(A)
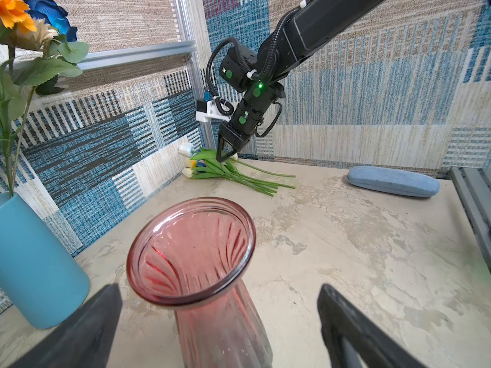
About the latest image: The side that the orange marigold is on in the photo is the left.
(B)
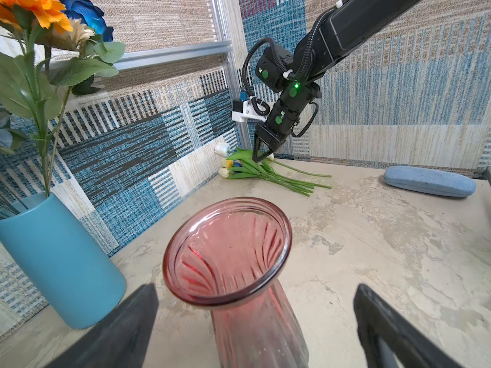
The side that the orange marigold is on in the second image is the left.
